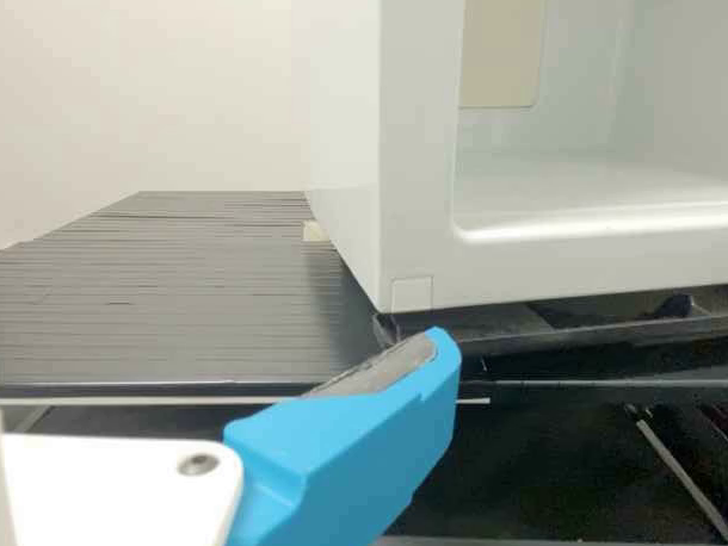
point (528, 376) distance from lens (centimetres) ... 28
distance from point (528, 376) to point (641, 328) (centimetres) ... 6
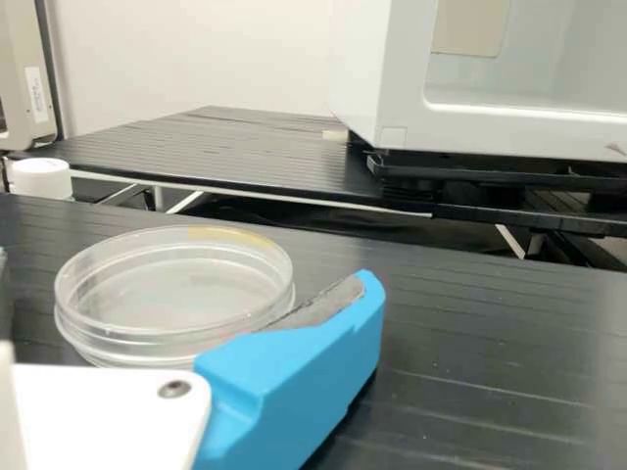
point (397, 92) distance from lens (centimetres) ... 35
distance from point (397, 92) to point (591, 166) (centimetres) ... 18
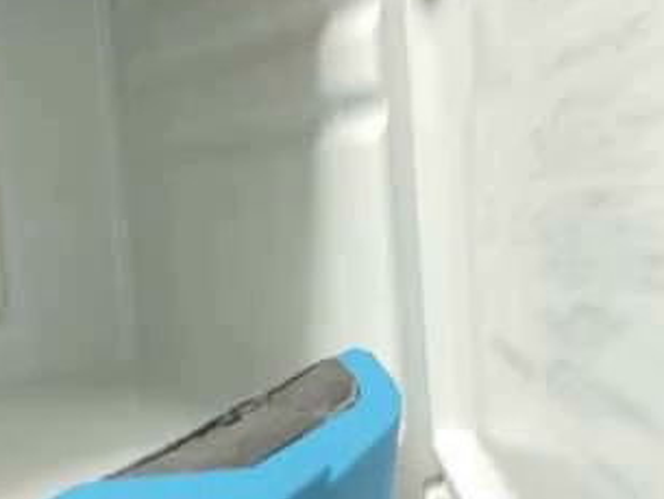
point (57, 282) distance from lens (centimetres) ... 56
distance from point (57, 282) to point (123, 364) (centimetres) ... 6
